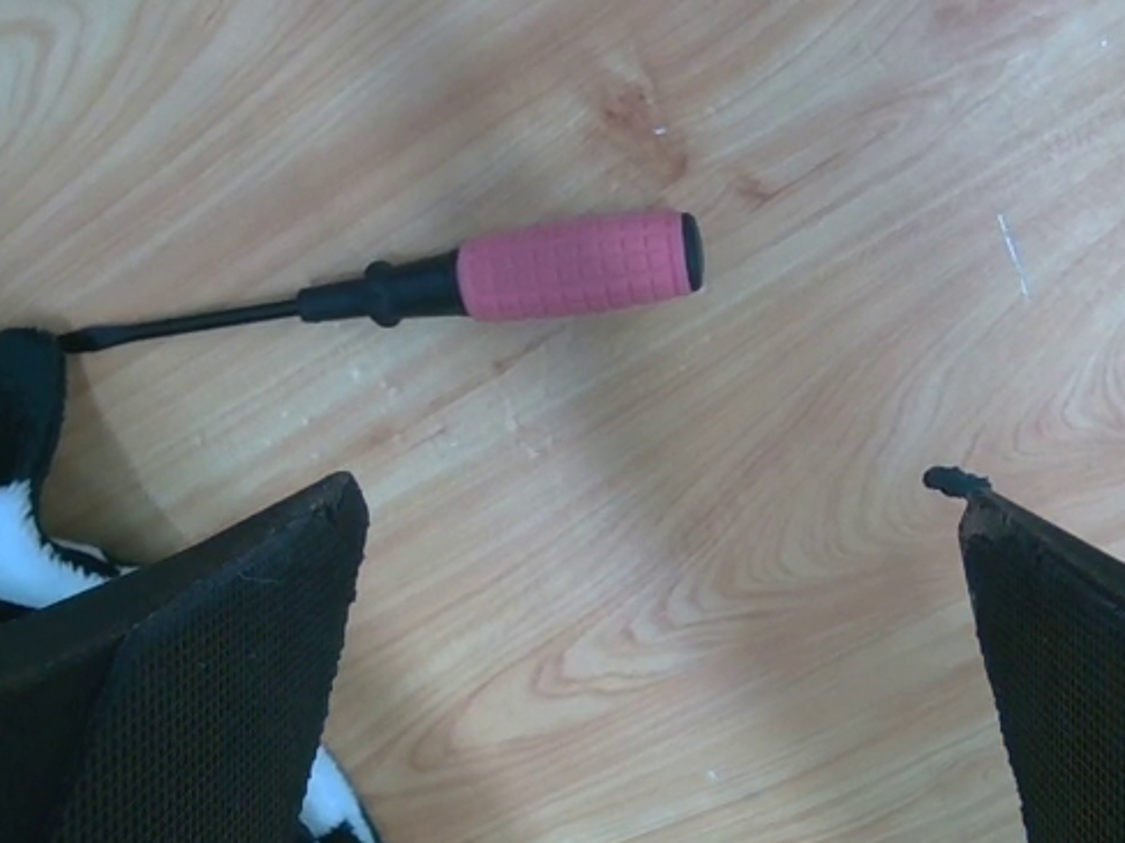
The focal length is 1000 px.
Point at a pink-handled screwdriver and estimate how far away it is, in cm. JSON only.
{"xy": [580, 266], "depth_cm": 22.4}
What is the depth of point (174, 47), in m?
0.23
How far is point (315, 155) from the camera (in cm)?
24.0
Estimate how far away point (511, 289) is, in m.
0.23
